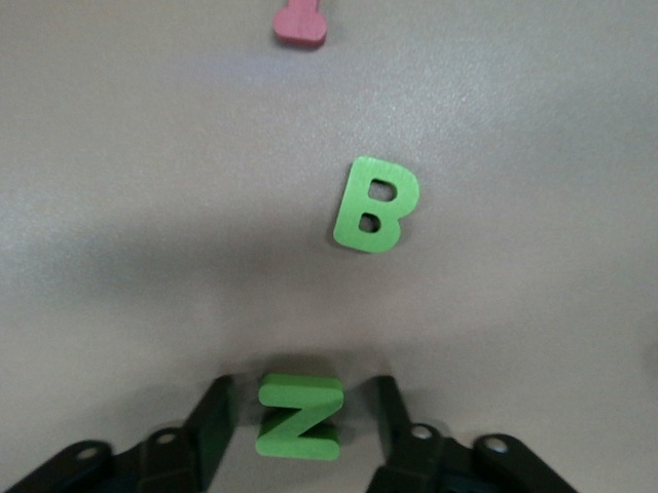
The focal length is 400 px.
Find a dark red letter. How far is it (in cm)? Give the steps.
Position in the image: (300, 22)
Endpoints: (272, 24), (326, 24)
Apparent size = 326 - 272 = 54 px
Actual size ~ 1.7 cm
Distance from the camera = focal length * actual size / apparent size = 400 * 1.7 / 54 = 12.6 cm
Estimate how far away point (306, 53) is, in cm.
13.3
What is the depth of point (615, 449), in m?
0.15
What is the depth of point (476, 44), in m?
0.13
